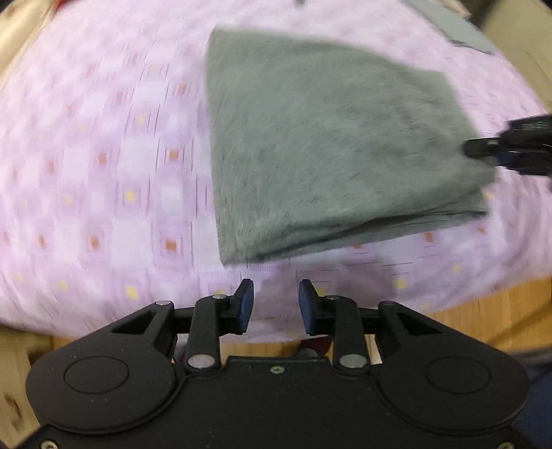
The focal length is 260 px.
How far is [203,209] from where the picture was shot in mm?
213

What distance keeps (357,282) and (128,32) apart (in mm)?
489

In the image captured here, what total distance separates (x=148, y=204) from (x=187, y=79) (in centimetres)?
16.0

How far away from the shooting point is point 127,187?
8.15 inches

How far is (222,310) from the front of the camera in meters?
0.103

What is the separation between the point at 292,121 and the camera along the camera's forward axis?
22.1cm

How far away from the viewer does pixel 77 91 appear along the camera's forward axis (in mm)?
232

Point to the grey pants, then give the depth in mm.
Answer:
(331, 145), 218 mm

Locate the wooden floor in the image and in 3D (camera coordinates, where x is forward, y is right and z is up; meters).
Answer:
(483,311), at (0.845, 0.884, -0.349)

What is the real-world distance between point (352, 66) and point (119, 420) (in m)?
0.335

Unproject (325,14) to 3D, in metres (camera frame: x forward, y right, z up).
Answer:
(0.339, 0.078, 0.384)

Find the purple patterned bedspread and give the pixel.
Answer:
(103, 193)

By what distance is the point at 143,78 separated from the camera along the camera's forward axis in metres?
0.246

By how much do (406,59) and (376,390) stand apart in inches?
18.05

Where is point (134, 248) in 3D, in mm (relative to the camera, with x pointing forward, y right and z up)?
(195, -124, -15)

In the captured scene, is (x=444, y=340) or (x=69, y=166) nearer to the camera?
(x=444, y=340)

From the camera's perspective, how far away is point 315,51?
245 mm

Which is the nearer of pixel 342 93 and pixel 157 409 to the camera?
pixel 157 409

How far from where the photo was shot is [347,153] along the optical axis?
8.58 inches

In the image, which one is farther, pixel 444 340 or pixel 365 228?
pixel 365 228
